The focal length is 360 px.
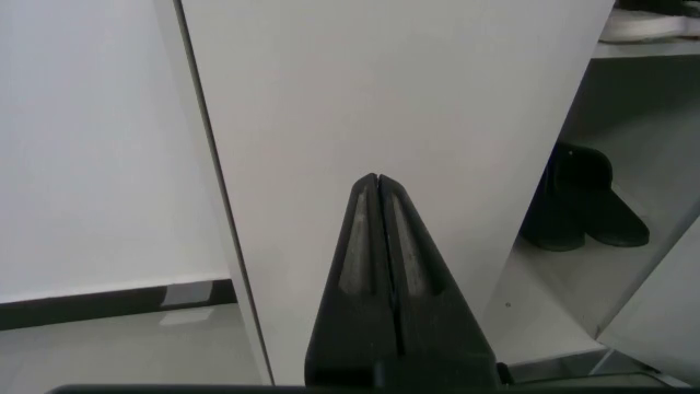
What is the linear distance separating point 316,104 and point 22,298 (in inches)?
30.21

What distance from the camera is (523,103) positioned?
29.5 cm

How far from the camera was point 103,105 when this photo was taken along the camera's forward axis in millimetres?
492

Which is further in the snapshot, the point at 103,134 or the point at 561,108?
the point at 103,134

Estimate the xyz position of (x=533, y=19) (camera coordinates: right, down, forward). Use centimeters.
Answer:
(13.3, -13.1, 25.4)

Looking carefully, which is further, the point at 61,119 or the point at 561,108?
the point at 61,119

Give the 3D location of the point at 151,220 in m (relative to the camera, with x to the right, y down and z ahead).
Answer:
(-0.343, 0.033, 0.627)

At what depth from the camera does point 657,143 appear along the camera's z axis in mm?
465

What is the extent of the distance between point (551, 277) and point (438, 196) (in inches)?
19.80

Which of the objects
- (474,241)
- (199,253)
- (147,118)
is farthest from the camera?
(199,253)

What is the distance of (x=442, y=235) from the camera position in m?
0.382

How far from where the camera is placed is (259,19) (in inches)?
9.23

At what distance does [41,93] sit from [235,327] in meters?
0.508

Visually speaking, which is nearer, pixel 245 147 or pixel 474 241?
pixel 245 147

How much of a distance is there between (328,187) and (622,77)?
477mm

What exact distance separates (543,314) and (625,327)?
4.82 inches

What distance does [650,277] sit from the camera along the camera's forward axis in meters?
0.502

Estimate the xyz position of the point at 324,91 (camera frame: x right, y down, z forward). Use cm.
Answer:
(-1.7, -8.3, 26.8)

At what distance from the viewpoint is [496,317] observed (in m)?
0.664

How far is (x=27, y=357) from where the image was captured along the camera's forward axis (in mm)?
682

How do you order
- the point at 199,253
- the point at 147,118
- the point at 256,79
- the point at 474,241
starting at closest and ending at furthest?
1. the point at 256,79
2. the point at 474,241
3. the point at 147,118
4. the point at 199,253

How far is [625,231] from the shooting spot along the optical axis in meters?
0.454

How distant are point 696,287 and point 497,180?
37.7 centimetres
